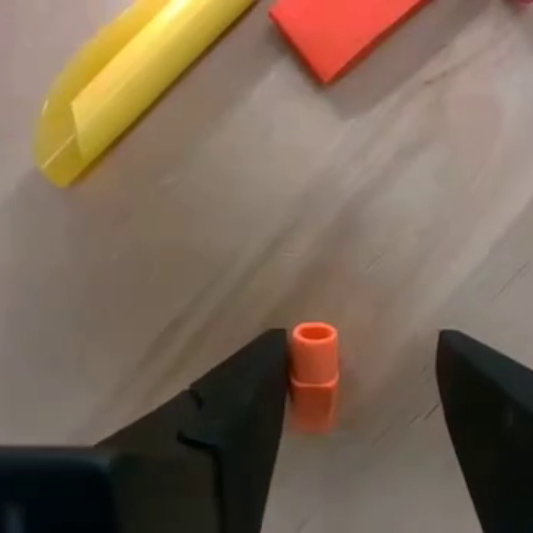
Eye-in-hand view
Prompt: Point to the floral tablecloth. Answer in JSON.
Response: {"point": null}

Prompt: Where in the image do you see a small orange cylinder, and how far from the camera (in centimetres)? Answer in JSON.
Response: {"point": [314, 370], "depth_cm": 9.6}

